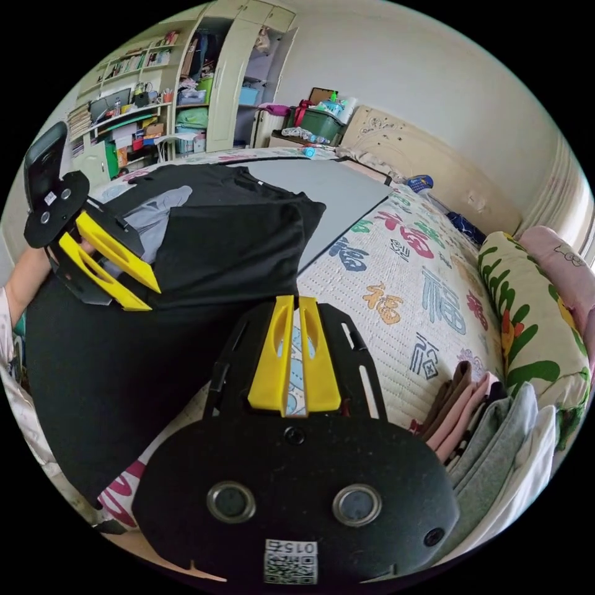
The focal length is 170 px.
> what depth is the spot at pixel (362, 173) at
38.5 inches
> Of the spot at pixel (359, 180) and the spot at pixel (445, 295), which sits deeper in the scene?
the spot at pixel (359, 180)
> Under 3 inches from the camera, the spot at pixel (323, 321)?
no
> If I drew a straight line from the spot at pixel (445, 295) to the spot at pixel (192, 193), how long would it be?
26.4 inches
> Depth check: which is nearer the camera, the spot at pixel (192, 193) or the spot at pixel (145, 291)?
the spot at pixel (145, 291)
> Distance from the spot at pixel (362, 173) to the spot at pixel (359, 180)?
12.4 inches
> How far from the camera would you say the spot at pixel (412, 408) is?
7.0 inches
